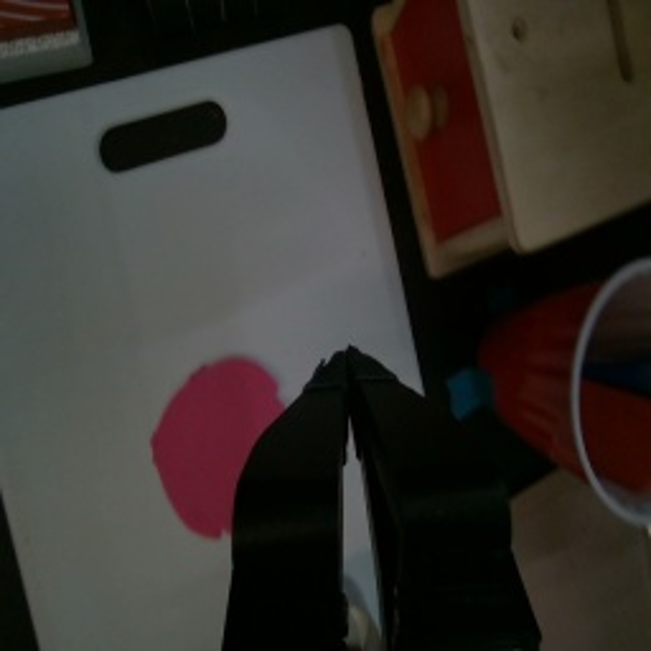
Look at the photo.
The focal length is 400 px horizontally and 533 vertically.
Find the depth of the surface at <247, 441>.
roughly 276 mm

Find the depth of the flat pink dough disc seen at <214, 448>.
roughly 272 mm

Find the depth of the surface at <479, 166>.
roughly 227 mm

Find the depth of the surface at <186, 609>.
roughly 265 mm

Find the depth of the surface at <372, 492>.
roughly 113 mm

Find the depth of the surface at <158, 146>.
roughly 270 mm

